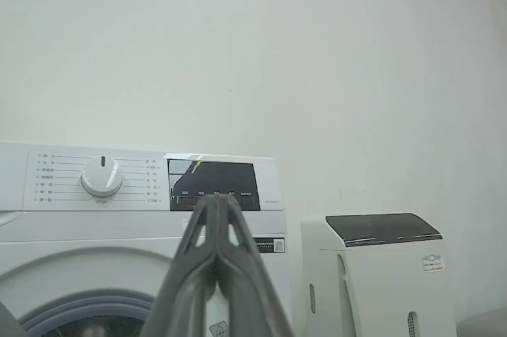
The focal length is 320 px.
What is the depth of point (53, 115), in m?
0.954
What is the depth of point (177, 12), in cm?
112.1
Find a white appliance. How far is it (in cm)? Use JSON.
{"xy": [380, 335], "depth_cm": 76.8}
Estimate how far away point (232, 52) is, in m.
1.167
